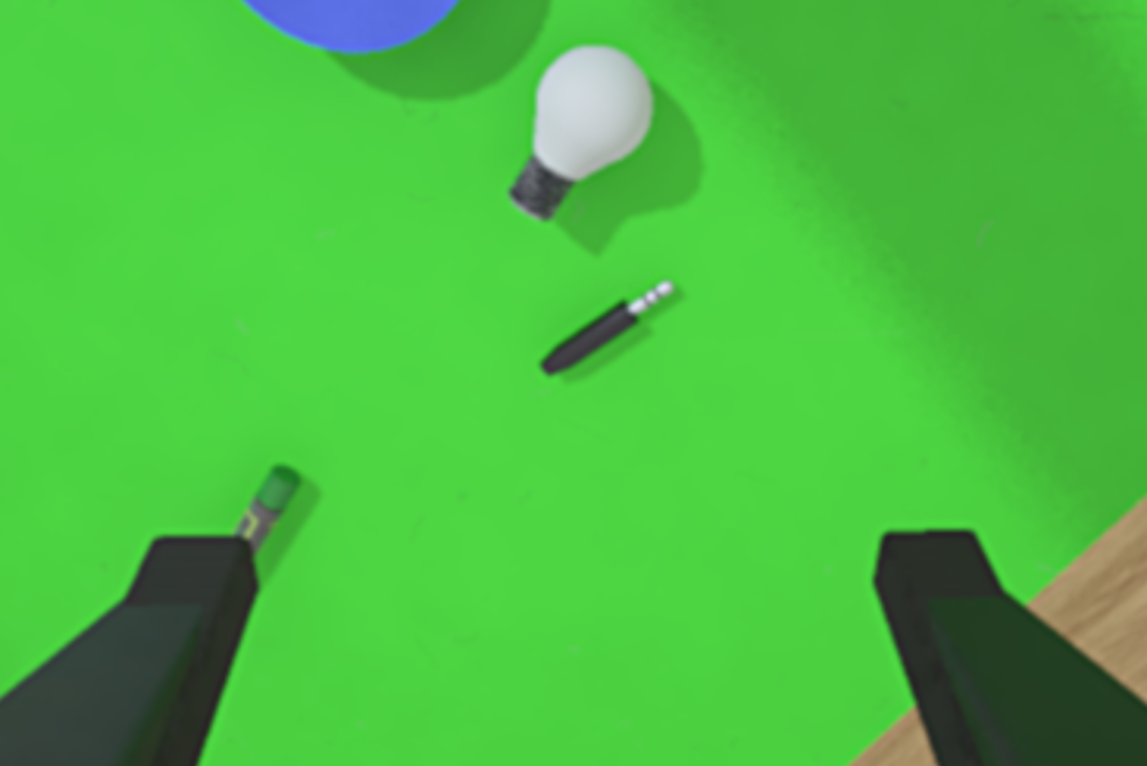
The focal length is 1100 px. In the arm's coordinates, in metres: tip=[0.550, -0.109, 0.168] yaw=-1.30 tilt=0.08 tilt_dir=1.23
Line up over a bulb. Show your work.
Bulb: pixel (579, 126)
Where the gripper would land: (615, 92)
Offset right in the picture ~ -0.008 m
Offset up in the picture ~ -0.007 m
Picture right, in the arm's axes = (cos(yaw), sin(yaw)) = (cos(-1.30), sin(-1.30)) = (0.267, -0.964)
Picture up, in the arm's axes = (-sin(yaw), cos(yaw)) = (0.964, 0.267)
Move = offset right * picture right + offset up * picture up = -0.008 * (0.267, -0.964) + (-0.007) * (0.964, 0.267) = (-0.009, 0.006) m
Goal = tip + move = (0.550, -0.109) + (-0.009, 0.006) = (0.541, -0.103) m
Length of the move = sqrt((-0.009)**2 + 0.006**2) = 0.011 m
Lined up before moving (within 0.02 m)? 0.011 < 0.02, so yes
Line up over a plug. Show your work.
Plug: pixel (601, 332)
Where the gripper would land: (615, 92)
Offset right in the picture ~ -0.003 m
Offset up in the picture ~ -0.071 m
Picture right, in the arm's axes = (cos(yaw), sin(yaw)) = (cos(-1.30), sin(-1.30)) = (0.267, -0.964)
Picture up, in the arm's axes = (-sin(yaw), cos(yaw)) = (0.964, 0.267)
Move = offset right * picture right + offset up * picture up = -0.003 * (0.267, -0.964) + (-0.071) * (0.964, 0.267) = (-0.069, -0.016) m
Goal = tip + move = (0.550, -0.109) + (-0.069, -0.016) = (0.481, -0.125) m
Length of the move = sqrt((-0.069)**2 + (-0.016)**2) = 0.071 m
Lined up before moving (within 0.02 m)? 0.071 >= 0.02, so no
